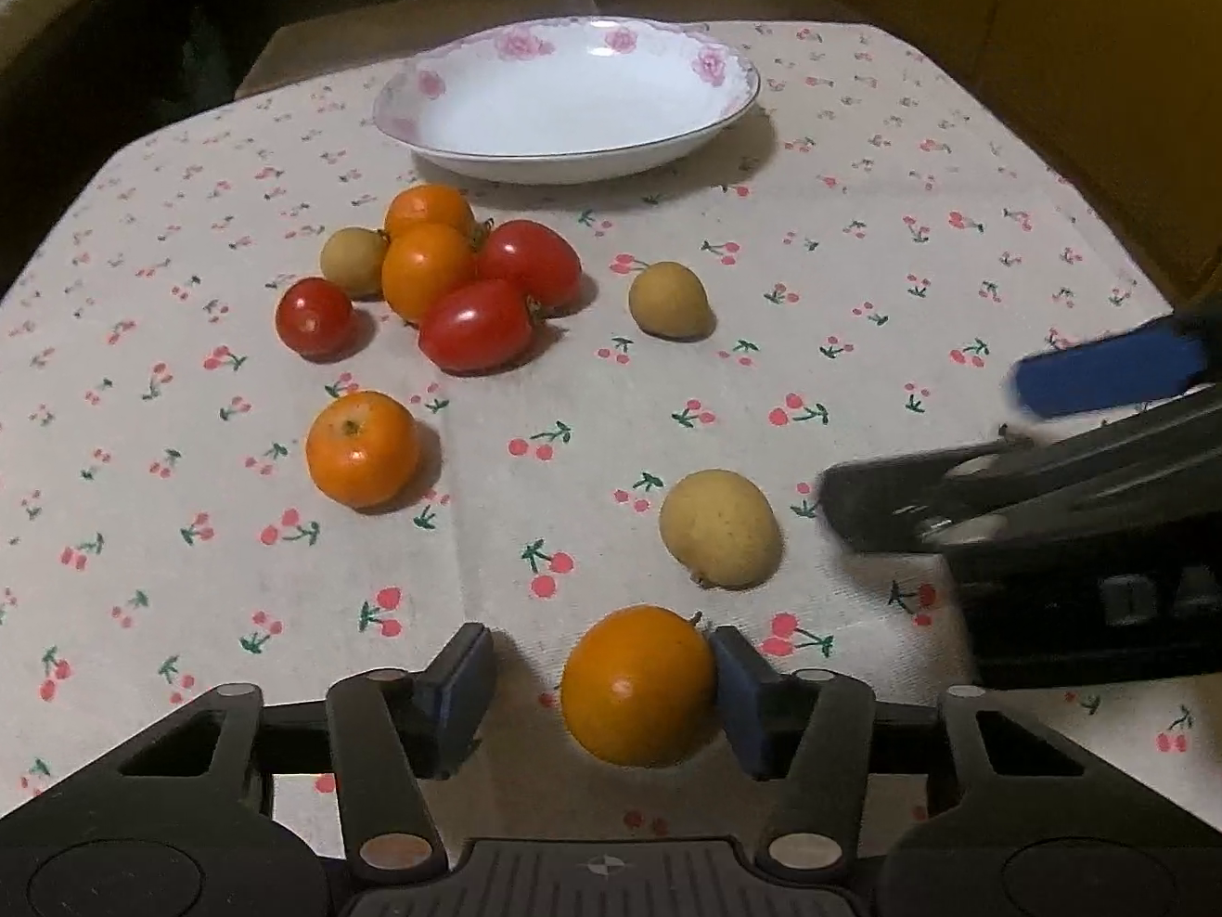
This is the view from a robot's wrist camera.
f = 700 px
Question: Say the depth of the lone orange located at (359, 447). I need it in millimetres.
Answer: about 182 millimeters

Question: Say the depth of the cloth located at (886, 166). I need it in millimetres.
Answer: about 299 millimeters

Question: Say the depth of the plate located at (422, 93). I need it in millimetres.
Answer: about 315 millimeters

